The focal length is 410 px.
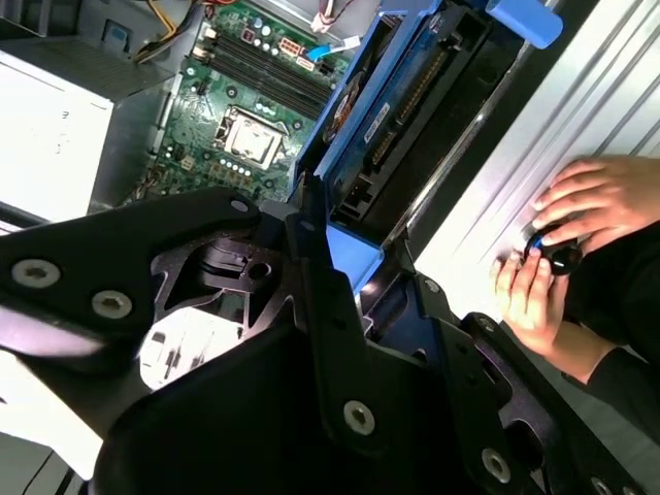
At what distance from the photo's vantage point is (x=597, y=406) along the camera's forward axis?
1869 mm

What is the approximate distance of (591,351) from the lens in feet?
2.13

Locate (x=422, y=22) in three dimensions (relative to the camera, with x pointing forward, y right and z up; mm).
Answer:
(128, 30, 71)

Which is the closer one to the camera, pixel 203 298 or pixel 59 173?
pixel 203 298

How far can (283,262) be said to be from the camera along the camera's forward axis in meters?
0.10

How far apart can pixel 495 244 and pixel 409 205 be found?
0.44m

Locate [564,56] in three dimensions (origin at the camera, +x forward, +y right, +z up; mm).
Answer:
(425, 249, 200)

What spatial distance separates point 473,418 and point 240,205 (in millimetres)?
73

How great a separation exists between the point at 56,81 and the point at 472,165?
0.41 meters

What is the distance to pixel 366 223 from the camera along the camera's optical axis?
0.460ft

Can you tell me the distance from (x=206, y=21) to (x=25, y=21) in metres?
0.16

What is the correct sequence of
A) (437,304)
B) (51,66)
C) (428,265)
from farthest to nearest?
(428,265), (51,66), (437,304)

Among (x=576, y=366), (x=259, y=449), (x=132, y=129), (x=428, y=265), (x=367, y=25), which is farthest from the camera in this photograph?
(x=576, y=366)

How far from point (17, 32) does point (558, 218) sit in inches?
21.60

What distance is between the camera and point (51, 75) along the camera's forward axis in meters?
0.28

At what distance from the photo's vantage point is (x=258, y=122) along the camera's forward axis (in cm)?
42.8

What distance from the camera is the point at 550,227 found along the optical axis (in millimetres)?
501

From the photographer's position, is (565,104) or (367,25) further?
(565,104)

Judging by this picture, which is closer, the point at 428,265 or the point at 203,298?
the point at 203,298

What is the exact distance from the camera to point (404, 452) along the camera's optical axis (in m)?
0.07

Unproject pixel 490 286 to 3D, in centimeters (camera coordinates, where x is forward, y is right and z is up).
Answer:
(55.2, 21.9, -5.5)

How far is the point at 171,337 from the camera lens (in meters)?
0.58

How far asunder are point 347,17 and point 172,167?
241mm
